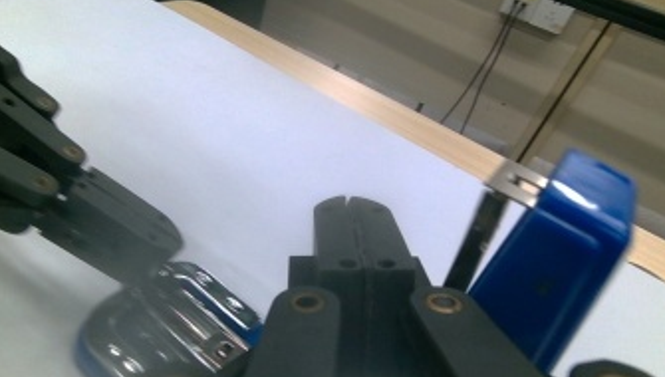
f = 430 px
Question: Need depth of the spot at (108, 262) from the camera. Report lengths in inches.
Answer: 5.5 inches

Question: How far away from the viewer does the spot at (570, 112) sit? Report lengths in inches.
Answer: 51.1 inches

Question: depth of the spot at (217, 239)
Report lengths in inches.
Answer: 8.4 inches

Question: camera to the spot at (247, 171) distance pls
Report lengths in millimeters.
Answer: 263 millimeters

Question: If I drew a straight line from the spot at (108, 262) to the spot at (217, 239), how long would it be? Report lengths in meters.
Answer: 0.078 meters

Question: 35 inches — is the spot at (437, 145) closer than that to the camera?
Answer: yes

